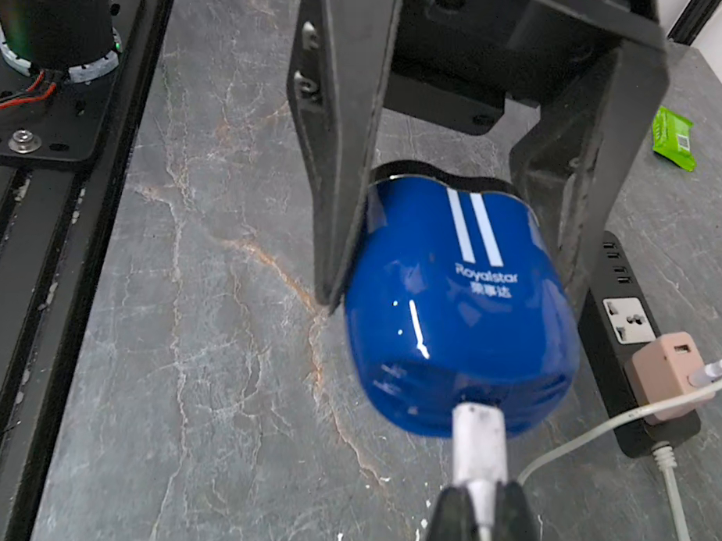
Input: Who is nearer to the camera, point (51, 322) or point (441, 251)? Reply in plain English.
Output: That's point (441, 251).
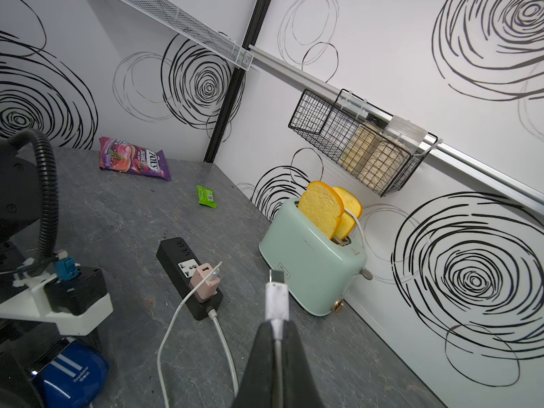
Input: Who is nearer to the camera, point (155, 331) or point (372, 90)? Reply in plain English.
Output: That's point (155, 331).
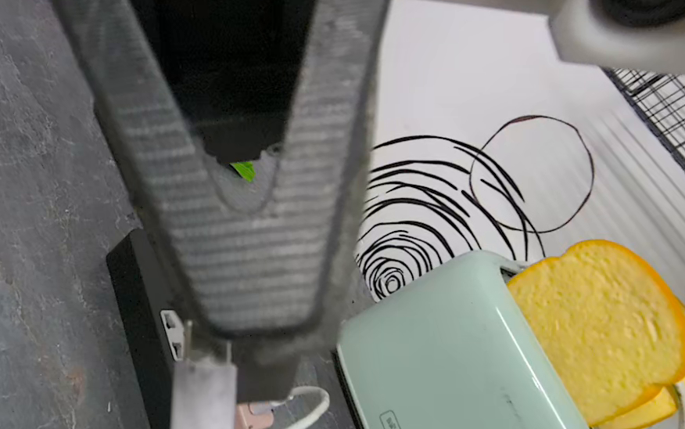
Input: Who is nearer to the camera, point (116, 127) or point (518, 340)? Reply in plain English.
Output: That's point (116, 127).
